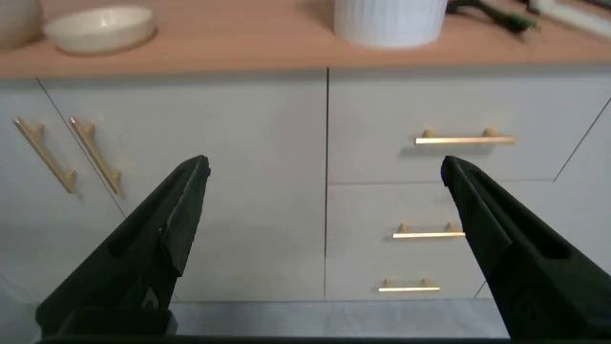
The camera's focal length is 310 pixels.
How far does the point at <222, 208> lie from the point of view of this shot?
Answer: 23.5 in
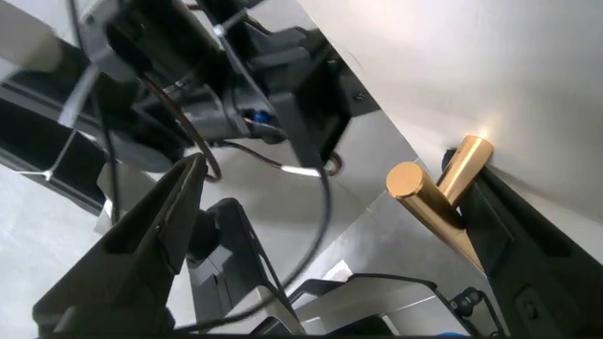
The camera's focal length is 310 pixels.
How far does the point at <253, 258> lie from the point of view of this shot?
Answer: 18.1 in
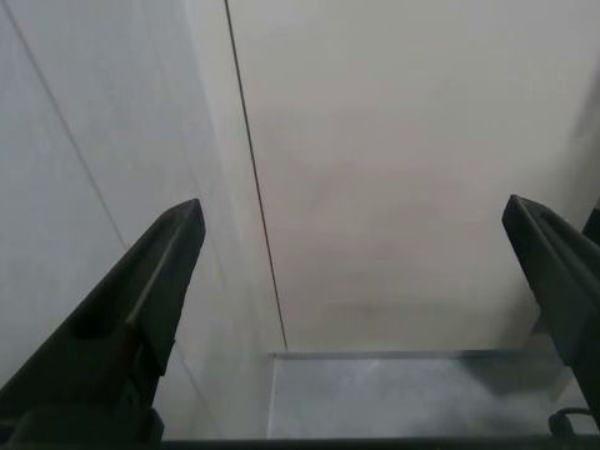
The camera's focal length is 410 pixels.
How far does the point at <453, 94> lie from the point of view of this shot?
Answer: 15.0 in
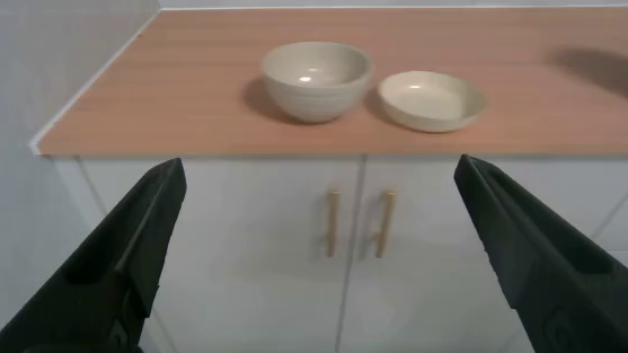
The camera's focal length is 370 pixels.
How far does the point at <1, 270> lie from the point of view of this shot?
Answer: 16.2 in
